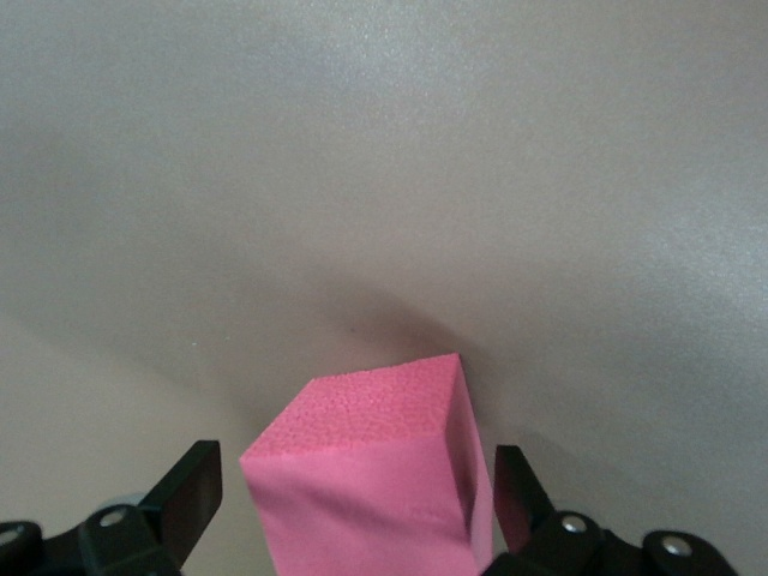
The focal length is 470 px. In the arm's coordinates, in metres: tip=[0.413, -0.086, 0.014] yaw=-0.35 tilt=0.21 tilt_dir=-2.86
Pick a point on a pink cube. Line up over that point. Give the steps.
Pink cube: pixel (369, 483)
Going straight down, the gripper lands at: (358, 468)
Error right in the picture ≈ 0.012 m
Error up in the picture ≈ 0.020 m (measured parallel to the ground, though from here the point appears below the landing spot)
Picture right, in the arm's axes = (cos(yaw), sin(yaw)) = (cos(-0.35), sin(-0.35)) = (0.939, -0.343)
Picture up, in the arm's axes = (-sin(yaw), cos(yaw)) = (0.343, 0.939)
Move = error right × picture right + error up × picture up = 0.012 × (0.939, -0.343) + 0.020 × (0.343, 0.939) = (0.018, 0.015) m
New position = tip + move = (0.413, -0.086) + (0.018, 0.015) = (0.431, -0.071) m
Length of the move = √(0.018² + 0.015²) = 0.023 m
Lined up before the move (within 0.02 m)? 0.023 ≥ 0.02, so no
